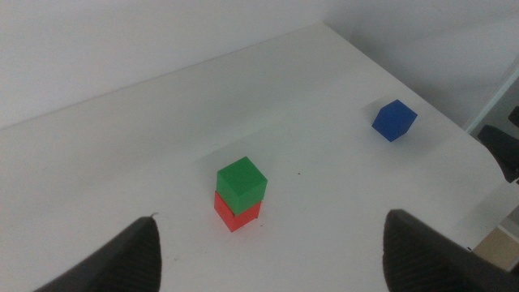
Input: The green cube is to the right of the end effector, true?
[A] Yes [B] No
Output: [B] No
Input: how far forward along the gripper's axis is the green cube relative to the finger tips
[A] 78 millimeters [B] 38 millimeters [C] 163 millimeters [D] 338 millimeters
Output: [D] 338 millimeters
